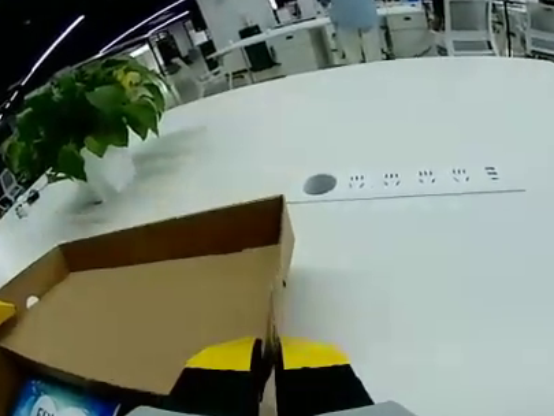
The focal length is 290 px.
Q1. Estimate the true distance between the lid located at (155, 311) and the point at (100, 47). Report lengths in mm.
A1. about 6330 millimetres

Q2. depth of the point at (43, 311)
Report lengths in mm.
A2. about 221 millimetres

Q3. From the point at (294, 40), how far is the point at (153, 144) (mm)?
A3. about 2387 millimetres

